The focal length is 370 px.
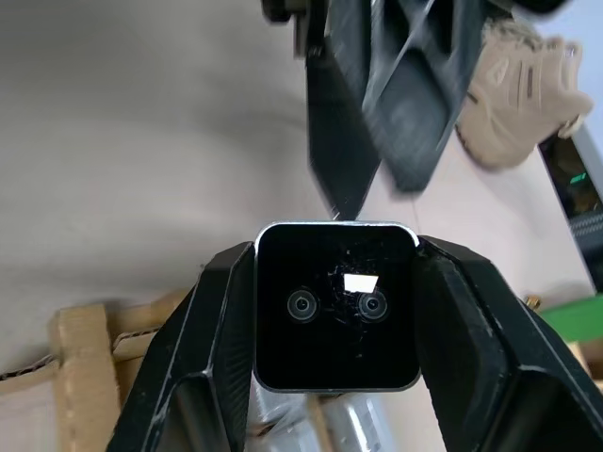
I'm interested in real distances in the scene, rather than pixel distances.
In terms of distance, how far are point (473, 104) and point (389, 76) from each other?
0.414m

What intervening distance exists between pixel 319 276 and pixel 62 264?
12.7 cm

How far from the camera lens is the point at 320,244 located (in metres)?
0.096

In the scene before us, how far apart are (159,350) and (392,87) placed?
69 mm

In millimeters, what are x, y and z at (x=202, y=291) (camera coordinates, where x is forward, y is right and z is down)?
(70, -18, 12)

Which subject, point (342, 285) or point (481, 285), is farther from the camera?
point (342, 285)

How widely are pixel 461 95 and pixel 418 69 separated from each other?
0.037 ft

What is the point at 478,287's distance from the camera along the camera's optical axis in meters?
0.066

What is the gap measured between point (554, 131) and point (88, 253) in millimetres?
441

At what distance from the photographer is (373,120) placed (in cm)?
8.2

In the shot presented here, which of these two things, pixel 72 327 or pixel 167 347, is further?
pixel 72 327

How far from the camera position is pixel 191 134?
0.222 m

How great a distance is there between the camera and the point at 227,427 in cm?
6.6

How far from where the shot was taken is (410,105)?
80 mm

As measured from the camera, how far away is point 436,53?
0.080 metres

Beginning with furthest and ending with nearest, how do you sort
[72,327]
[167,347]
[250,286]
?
[72,327] > [250,286] > [167,347]

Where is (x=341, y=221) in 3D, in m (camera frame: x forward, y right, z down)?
(0.099, 0.012, -0.001)

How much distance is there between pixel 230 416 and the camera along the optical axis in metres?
0.067

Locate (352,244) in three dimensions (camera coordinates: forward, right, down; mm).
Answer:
(96, 14, 5)

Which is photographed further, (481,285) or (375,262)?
(375,262)

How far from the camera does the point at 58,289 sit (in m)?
0.155

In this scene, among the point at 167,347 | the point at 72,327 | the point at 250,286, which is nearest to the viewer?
the point at 167,347
